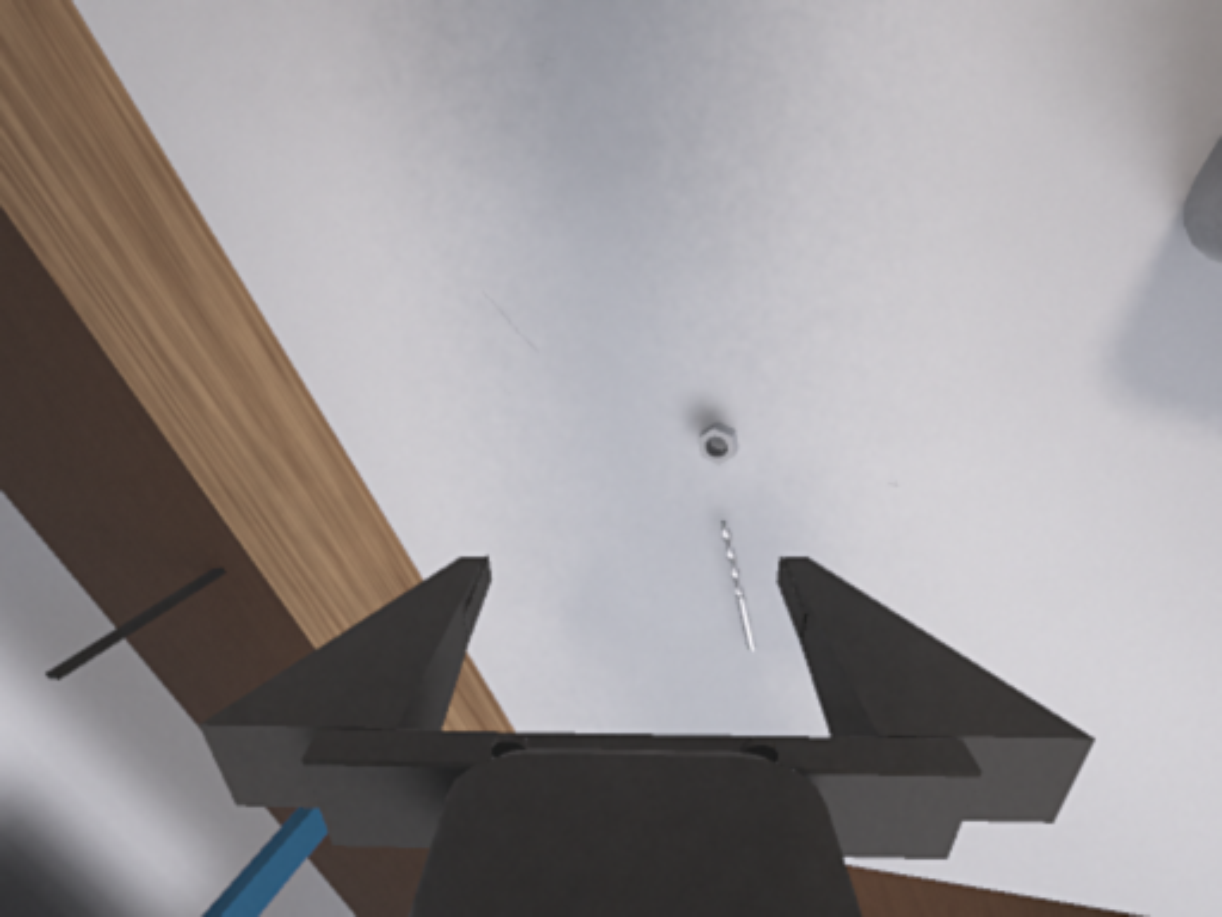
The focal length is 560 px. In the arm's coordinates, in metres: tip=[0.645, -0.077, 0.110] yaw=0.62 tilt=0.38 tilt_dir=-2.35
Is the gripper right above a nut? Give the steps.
Nut: pixel (714, 452)
Spot straight below the gripper: (715, 431)
Gap right in the picture ≈ 0.000 m
Gap up in the picture ≈ -0.011 m
Picture right, in the arm's axes = (cos(yaw), sin(yaw)) = (cos(0.62), sin(0.62)) = (0.814, 0.581)
Picture up, in the arm's axes = (-sin(yaw), cos(yaw)) = (-0.581, 0.814)
Move = gap right · picture right + gap up · picture up = 0.000 · (0.814, 0.581) + (-0.011) · (-0.581, 0.814) = (0.006, -0.009) m
New position = tip + move = (0.645, -0.077) + (0.006, -0.009) = (0.651, -0.086) m
Distance to move = √(0.006² + (-0.009)²) = 0.011 m
Lined up (within 0.02 m)? 0.011 < 0.02, so yes
